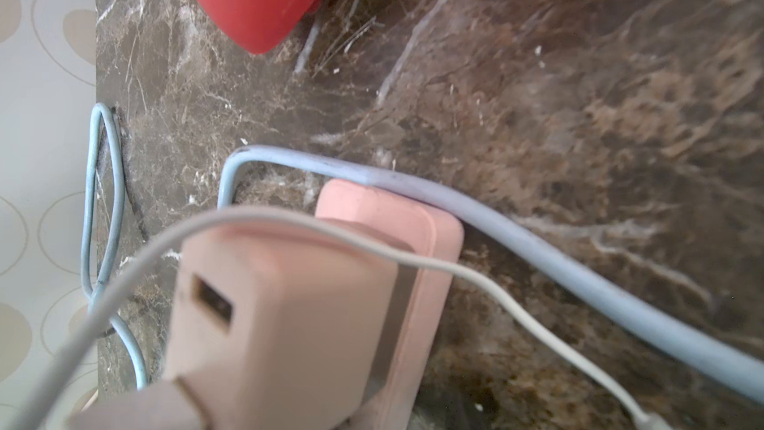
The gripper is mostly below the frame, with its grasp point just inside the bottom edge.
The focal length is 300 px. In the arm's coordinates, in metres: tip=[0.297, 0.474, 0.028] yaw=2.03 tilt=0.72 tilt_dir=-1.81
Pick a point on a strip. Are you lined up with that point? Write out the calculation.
Strip: at (428, 297)
Spot straight below the gripper: (392, 409)
Gap right in the image ≈ 0.011 m
Gap up in the image ≈ 0.034 m
Image right, in the arm's axes = (cos(yaw), sin(yaw)) = (cos(2.03), sin(2.03)) = (-0.443, 0.896)
Image up, in the arm's axes = (-sin(yaw), cos(yaw)) = (-0.896, -0.443)
Move = gap right × image right + gap up × image up = 0.011 × (-0.443, 0.896) + 0.034 × (-0.896, -0.443) = (-0.035, -0.005) m
Target = tip + move = (0.297, 0.474) + (-0.035, -0.005) = (0.262, 0.469) m
Distance to move = √((-0.035)² + (-0.005)²) = 0.035 m
Lined up (within 0.02 m)? 0.035 ≥ 0.02, so no
